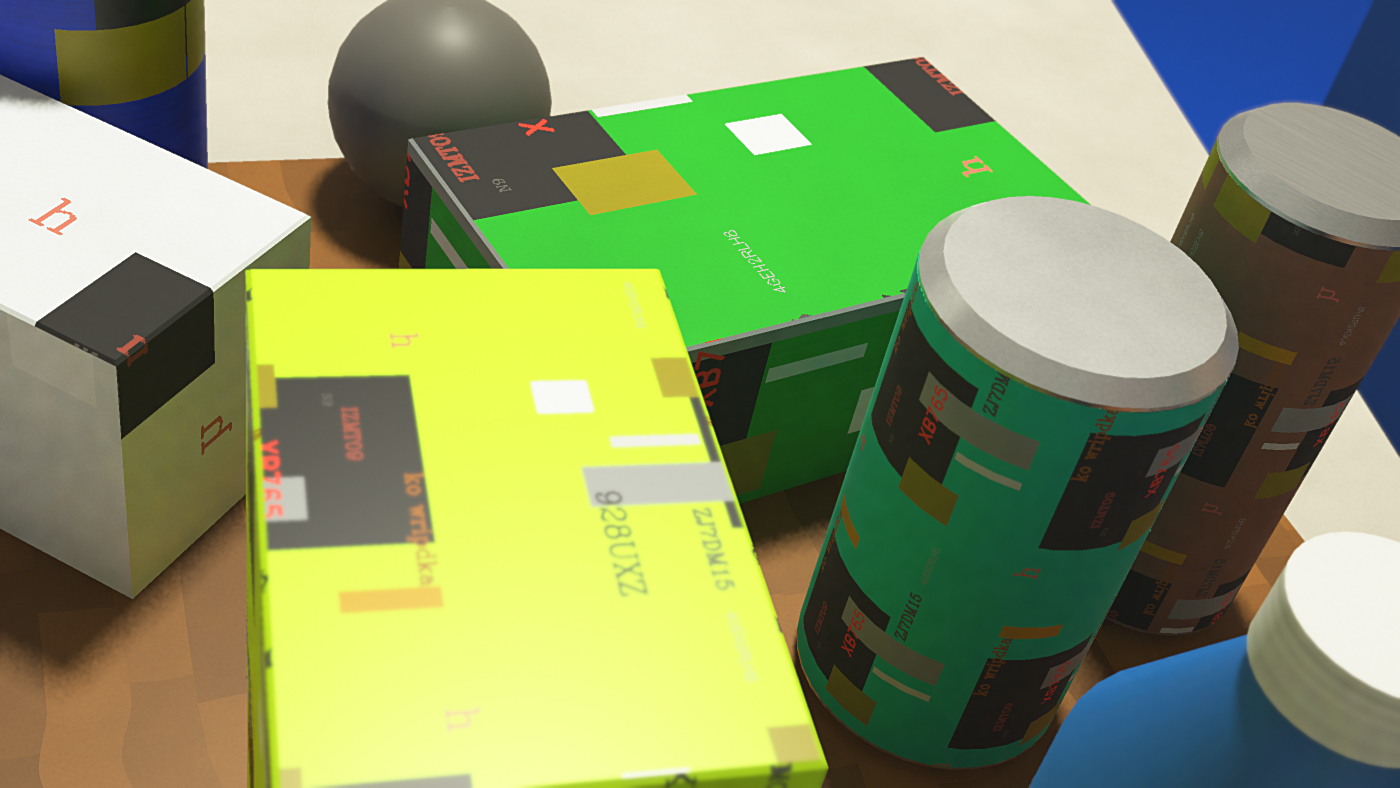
distance from camera to the ball at [428, 82]?
A. 465 mm B. 713 mm
A.
distance from camera to the can at [1303, 341]?
A. 361 mm B. 520 mm
A.
distance from camera to pixel [975, 437]?
A. 321 mm B. 165 mm
A.
distance from camera to pixel [159, 613]?
A. 735 mm B. 379 mm
B.
distance from camera to pixel [158, 291]?
A. 200 mm B. 352 mm
B.
distance from camera to pixel [190, 507]?
A. 181 mm B. 387 mm
B.
Tell me the distance from the viewpoint to pixel [873, 25].
A. 1040 mm B. 659 mm C. 418 mm D. 265 mm
B.
What's the depth to pixel [735, 193]?
A. 924 mm B. 436 mm
B.
